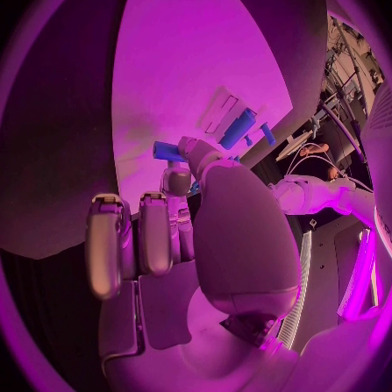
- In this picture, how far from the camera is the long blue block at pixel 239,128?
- 15 centimetres
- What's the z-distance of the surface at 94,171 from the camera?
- 12 centimetres
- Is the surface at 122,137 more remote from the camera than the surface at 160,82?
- yes
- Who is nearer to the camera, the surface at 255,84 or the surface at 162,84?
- the surface at 162,84
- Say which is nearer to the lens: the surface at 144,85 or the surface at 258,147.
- the surface at 144,85
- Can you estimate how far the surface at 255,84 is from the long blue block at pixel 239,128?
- 6 centimetres
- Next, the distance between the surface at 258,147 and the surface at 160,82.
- 44 centimetres
